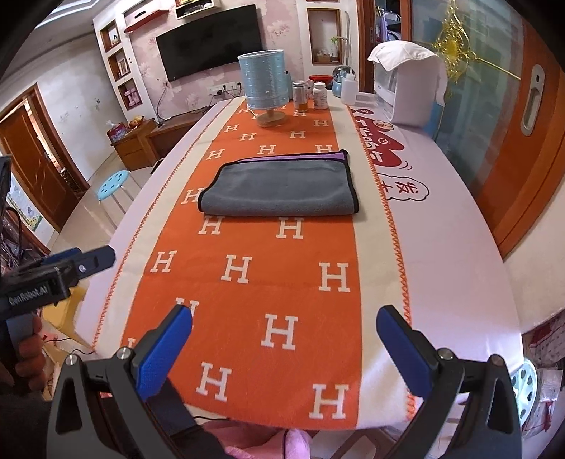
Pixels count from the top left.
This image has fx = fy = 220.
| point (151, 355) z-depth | 6.7 cm. |
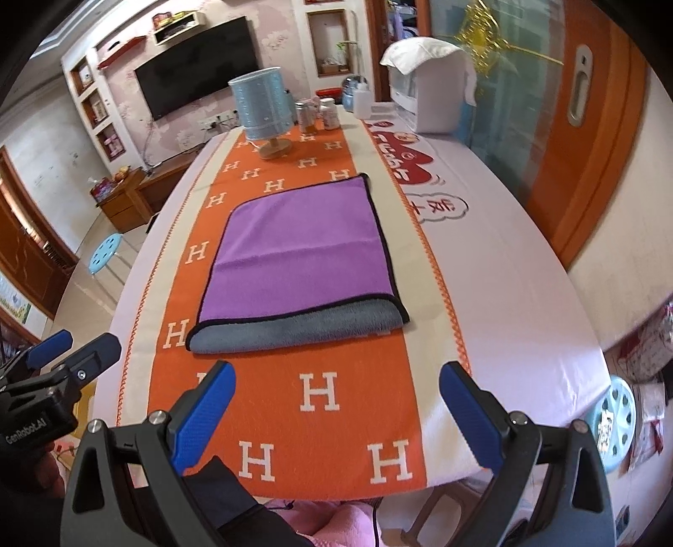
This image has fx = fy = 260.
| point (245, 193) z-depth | 53.2 cm. |
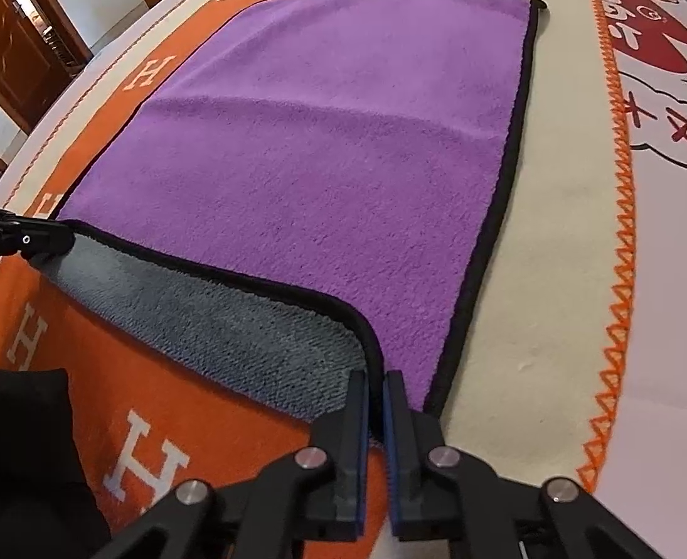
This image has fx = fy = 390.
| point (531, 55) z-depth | 20.3 cm. |
